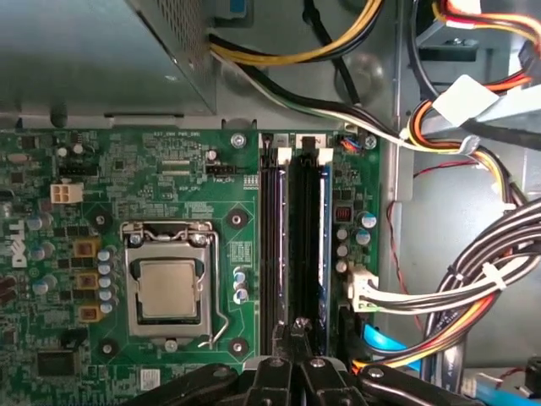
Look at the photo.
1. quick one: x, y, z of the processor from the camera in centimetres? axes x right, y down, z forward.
(-5.6, 4.5, 18.5)
